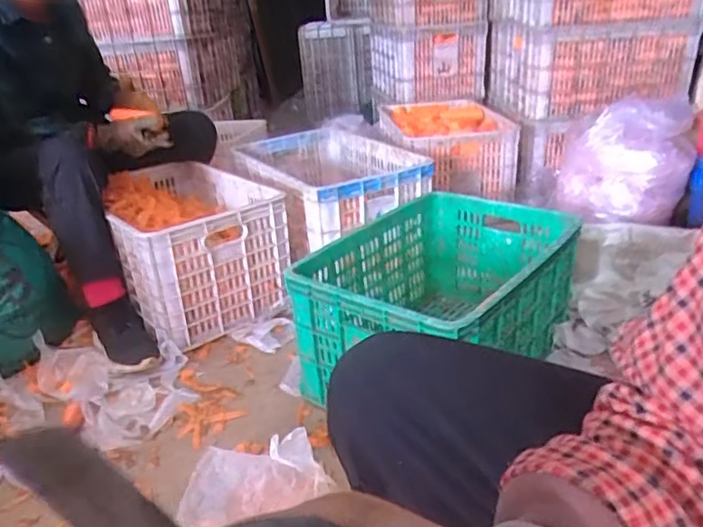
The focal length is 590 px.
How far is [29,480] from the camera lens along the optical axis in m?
0.157

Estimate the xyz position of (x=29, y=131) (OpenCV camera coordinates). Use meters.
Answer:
(-0.735, -0.301, 1.337)

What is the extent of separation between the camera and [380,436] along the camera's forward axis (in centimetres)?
43.5

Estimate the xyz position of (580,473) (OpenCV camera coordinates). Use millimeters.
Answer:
(100, 92, 256)

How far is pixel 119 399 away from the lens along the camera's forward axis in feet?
3.589

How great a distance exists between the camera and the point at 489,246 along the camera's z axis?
1261mm

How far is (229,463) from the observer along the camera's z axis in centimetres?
87.5

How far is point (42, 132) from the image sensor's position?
4.418ft

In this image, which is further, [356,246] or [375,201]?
[375,201]

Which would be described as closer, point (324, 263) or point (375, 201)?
point (324, 263)

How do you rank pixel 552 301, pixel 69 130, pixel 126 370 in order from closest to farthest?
1. pixel 552 301
2. pixel 126 370
3. pixel 69 130

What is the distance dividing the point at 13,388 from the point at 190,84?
1.533 metres

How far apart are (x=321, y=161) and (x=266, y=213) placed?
1.913 feet

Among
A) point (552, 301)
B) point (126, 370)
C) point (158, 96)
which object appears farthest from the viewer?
point (158, 96)

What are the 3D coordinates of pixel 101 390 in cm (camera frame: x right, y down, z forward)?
(-47.9, 24.4, 112.4)

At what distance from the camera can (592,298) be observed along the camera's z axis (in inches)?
47.14

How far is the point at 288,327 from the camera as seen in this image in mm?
1269

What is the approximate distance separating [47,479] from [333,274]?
36.78 inches

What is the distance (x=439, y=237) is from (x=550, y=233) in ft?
0.798

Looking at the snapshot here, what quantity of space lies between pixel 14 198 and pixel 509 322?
118.0cm

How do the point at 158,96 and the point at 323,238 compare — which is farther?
the point at 158,96

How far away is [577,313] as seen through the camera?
1.233 m

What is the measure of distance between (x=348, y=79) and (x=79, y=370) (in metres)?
2.064
